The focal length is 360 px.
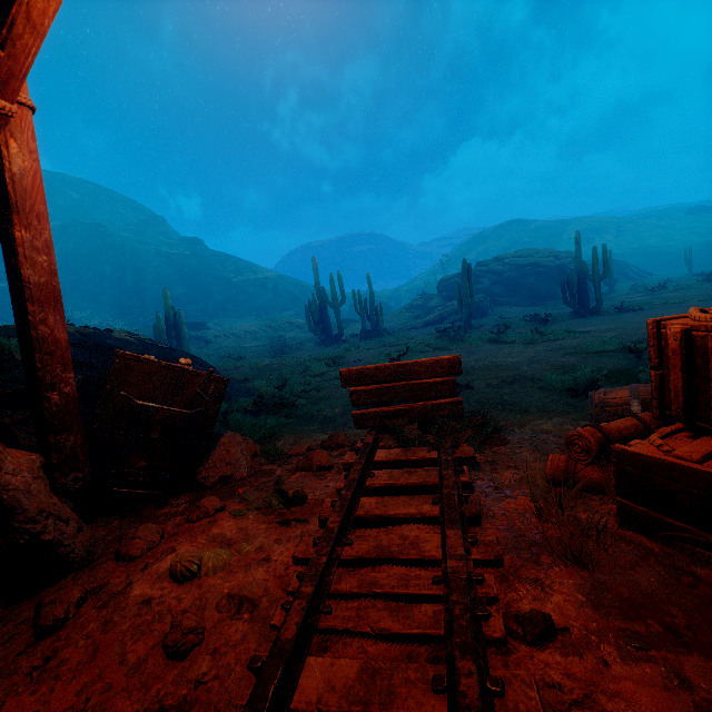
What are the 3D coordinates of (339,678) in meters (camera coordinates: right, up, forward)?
(-0.06, -1.24, 1.37)

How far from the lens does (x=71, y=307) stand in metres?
41.5

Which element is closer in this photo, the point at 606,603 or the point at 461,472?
the point at 606,603

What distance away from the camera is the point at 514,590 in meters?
1.69

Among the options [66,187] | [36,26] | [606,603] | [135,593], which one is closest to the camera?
[606,603]

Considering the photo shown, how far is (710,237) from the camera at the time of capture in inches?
2451

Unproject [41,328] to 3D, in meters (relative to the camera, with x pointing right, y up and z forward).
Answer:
(-2.29, 0.20, 2.60)

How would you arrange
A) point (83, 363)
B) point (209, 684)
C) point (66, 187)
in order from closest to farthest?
point (209, 684)
point (83, 363)
point (66, 187)

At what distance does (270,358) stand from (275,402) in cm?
1013

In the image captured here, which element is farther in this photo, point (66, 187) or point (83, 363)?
point (66, 187)

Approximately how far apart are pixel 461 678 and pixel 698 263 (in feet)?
252

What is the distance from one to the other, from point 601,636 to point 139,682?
74.8 inches

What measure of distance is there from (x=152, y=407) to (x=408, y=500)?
7.86ft

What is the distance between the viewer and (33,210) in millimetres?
2564

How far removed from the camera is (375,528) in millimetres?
2391

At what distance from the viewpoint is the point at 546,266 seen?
27156mm

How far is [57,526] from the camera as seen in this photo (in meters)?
2.18

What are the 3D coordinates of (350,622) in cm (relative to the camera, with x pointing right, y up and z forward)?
(-2, -120, 161)

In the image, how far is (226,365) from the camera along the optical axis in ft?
46.4

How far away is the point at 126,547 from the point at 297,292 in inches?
2283

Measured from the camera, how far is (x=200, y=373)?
11.3 feet

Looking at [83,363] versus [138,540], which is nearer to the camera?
[138,540]

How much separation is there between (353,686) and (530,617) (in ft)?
2.52
